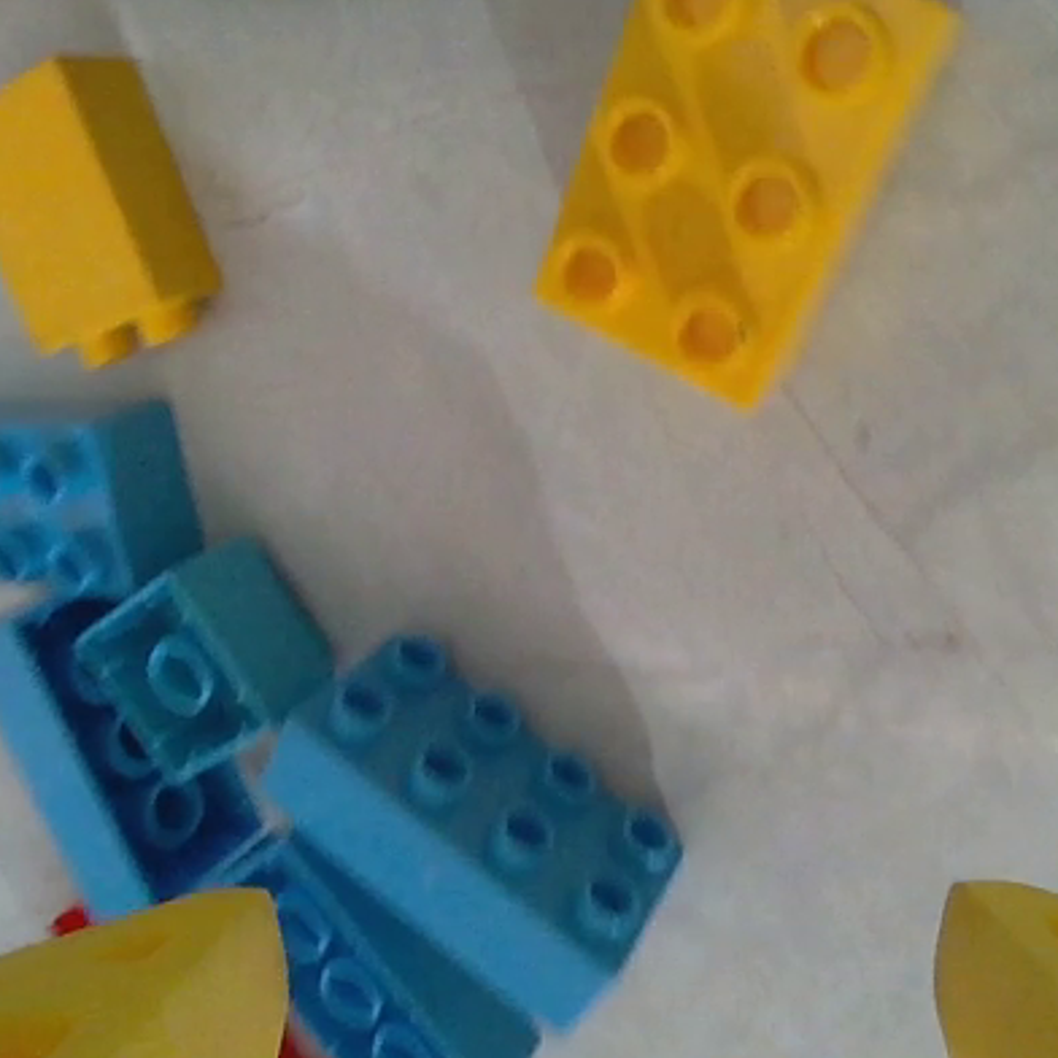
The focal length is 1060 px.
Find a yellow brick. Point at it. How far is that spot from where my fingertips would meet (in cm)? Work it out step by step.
Where the fingertips would meet: at (606, 940), depth ≈ 9.3 cm
Yellow brick: at (746, 144), depth ≈ 11.6 cm
Ahead = object depth - fingertip depth = 11.6 - 9.3 = 2.3 cm
Right of the fingertips ≈ 1.6 cm
Down from the fingertips ≈ -7.8 cm
Total distance = √(ahead² + right² + down²) = √(2.3² + 1.6² + (-7.8)²) = 8.3 cm
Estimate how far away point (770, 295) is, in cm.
12.1
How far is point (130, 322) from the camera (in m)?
0.178
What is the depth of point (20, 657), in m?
0.185
